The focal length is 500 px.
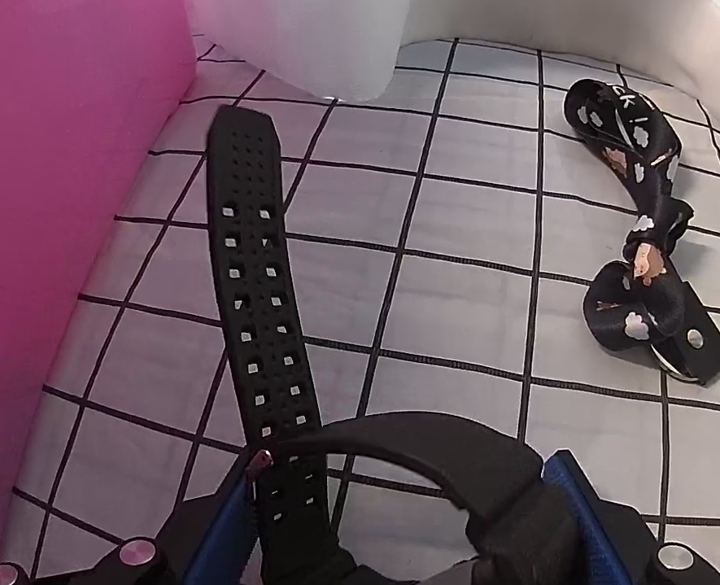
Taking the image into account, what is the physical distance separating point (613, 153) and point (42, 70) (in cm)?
21.0

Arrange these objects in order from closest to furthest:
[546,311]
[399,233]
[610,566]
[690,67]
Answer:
[610,566]
[546,311]
[399,233]
[690,67]

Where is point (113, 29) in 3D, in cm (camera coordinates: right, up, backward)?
(-9.7, 10.2, -15.7)

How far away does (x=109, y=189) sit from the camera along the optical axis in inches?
7.27

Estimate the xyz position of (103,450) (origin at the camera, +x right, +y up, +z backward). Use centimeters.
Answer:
(-8.5, -5.0, -14.3)

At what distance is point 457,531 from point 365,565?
27 millimetres

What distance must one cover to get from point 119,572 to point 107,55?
17.4cm

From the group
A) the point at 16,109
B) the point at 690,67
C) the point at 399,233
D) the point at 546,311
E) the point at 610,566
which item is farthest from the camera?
the point at 690,67

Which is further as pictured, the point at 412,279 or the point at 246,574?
the point at 412,279

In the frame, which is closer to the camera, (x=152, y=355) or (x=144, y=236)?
(x=152, y=355)

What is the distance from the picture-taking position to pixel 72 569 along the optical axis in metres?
0.122

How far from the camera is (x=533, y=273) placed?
0.542ft

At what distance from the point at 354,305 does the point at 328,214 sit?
42mm

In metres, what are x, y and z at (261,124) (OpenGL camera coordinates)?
(-0.025, 0.042, -0.118)

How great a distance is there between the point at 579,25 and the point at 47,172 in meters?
0.265

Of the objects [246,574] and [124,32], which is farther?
[124,32]

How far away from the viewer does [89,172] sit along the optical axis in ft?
0.549

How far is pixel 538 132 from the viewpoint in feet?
0.672

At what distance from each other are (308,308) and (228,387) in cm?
3.7

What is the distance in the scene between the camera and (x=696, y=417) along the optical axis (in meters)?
0.131

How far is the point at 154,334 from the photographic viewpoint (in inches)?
6.48

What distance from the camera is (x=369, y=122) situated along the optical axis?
0.701ft

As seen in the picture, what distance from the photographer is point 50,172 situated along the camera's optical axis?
0.469ft
